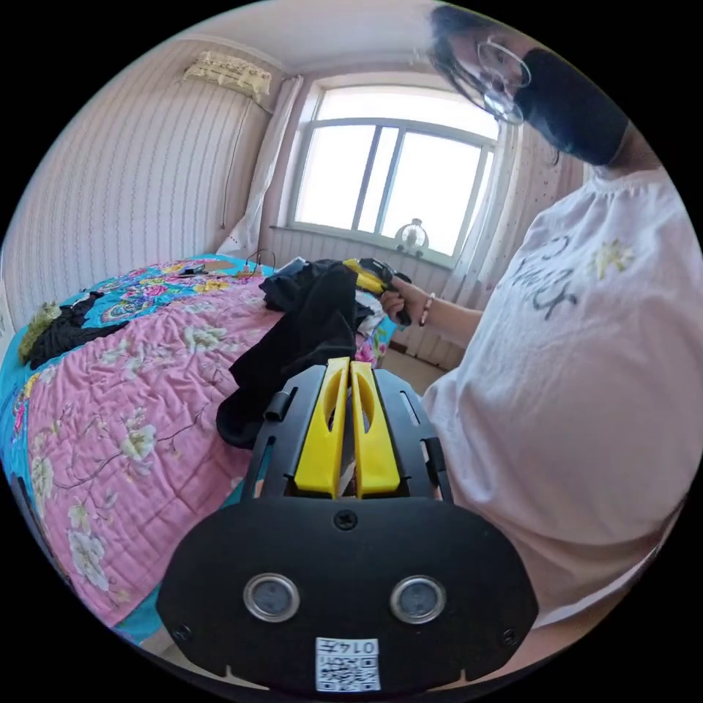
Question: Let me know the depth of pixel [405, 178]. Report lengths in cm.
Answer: ~155.8 cm

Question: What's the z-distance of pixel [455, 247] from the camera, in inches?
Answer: ~67.9 in

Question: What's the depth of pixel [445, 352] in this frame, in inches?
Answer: ~80.6 in

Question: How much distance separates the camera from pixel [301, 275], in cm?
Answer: ~91.8 cm

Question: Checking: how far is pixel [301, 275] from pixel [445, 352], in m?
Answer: ~1.687 m

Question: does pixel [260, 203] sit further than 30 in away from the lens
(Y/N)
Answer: Y

